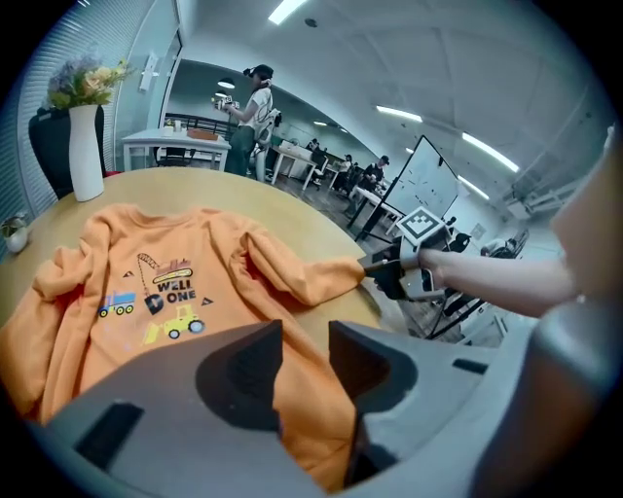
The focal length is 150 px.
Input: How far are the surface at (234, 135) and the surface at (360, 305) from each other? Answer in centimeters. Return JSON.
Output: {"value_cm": 175.2}
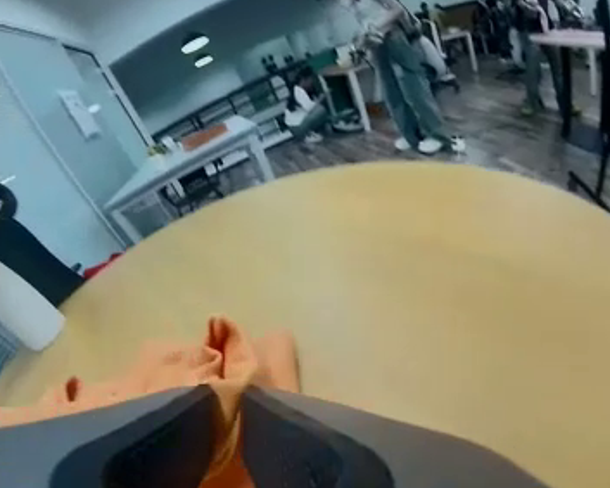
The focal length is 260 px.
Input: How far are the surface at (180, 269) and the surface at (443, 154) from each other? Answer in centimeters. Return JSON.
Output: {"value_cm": 215.9}
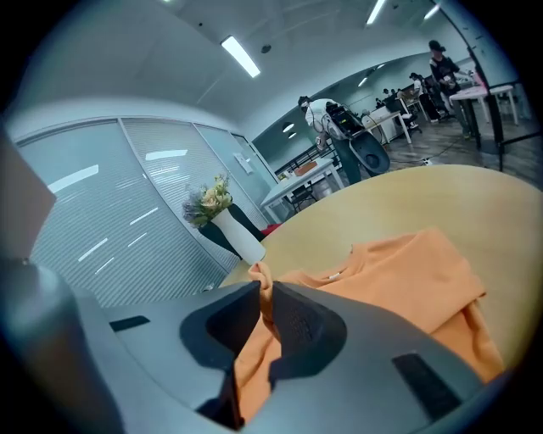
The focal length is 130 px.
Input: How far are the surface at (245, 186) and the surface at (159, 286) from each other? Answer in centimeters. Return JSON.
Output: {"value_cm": 168.9}
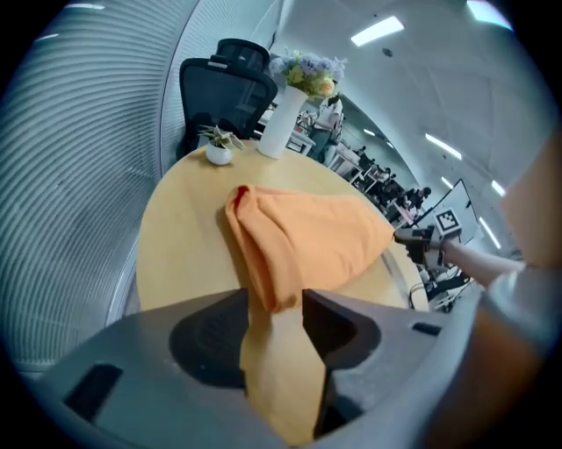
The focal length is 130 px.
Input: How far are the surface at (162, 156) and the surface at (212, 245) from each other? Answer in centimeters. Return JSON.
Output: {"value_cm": 87.3}
